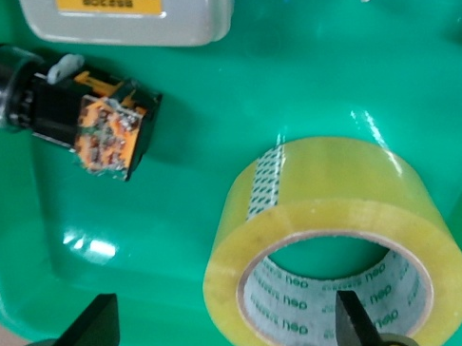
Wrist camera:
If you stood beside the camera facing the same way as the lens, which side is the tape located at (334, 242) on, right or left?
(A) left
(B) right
(B) right
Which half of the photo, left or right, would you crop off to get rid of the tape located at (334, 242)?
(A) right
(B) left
(A) right
